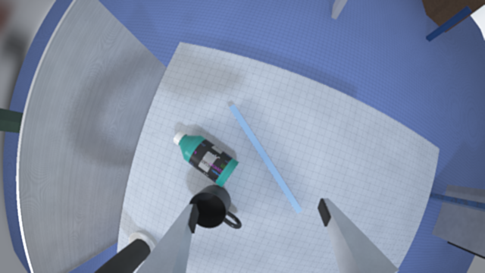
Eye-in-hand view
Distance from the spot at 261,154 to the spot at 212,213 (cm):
17
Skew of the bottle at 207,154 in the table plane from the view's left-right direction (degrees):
34
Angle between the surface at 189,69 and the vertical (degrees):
90
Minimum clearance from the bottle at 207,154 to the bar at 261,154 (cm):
4
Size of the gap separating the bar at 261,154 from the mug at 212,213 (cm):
10
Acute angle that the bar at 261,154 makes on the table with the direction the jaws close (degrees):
59
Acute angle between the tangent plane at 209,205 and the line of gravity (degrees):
90
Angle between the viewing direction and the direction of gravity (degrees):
5
